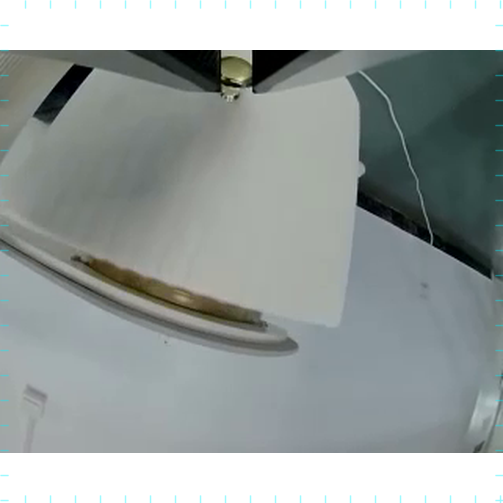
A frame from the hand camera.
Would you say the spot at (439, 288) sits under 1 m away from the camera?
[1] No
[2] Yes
1

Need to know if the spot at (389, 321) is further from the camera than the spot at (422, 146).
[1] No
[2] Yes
2

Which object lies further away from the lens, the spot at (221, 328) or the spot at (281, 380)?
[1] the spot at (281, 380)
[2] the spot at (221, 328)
1

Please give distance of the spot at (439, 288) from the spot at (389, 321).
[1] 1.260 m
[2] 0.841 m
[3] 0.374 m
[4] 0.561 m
4

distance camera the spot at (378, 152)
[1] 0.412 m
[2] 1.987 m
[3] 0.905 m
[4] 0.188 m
3

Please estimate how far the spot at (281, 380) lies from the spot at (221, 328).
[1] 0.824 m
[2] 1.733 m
1

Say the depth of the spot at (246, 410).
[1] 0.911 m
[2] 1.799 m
1

